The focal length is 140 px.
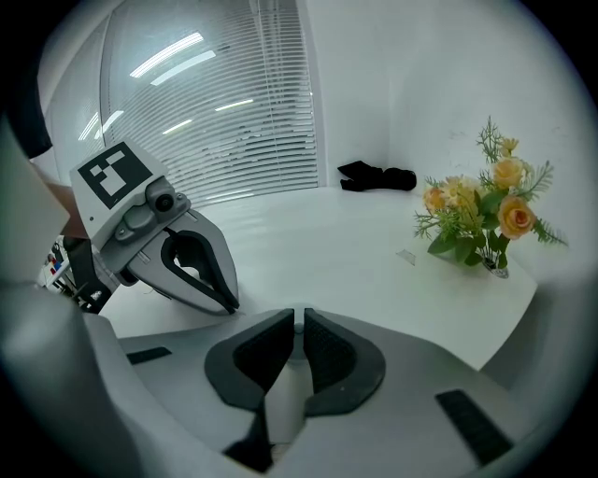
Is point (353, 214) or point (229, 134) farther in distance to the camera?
point (229, 134)

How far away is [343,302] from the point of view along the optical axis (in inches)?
5.22

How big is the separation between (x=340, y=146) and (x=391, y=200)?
0.28 meters

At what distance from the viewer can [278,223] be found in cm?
30.0

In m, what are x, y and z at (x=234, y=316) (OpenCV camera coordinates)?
(-0.071, 0.082, 0.131)

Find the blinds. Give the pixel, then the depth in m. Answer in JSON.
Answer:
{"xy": [234, 122], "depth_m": 0.401}

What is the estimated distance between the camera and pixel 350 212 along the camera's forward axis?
0.31 metres

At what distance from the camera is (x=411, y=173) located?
1.236 ft

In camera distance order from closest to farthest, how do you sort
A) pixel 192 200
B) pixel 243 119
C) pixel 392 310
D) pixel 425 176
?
pixel 392 310
pixel 425 176
pixel 243 119
pixel 192 200

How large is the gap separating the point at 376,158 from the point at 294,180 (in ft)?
1.12

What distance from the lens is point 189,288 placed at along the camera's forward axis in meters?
0.10

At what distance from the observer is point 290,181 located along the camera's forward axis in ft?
1.76

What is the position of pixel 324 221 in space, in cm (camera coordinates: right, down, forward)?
(4.8, -3.8, 28.4)

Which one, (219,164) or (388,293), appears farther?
(219,164)

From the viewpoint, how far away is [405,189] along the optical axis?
0.42 metres

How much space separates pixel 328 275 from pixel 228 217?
0.34 metres

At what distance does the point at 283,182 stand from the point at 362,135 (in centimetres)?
35.5

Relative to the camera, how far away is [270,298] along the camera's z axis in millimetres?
146
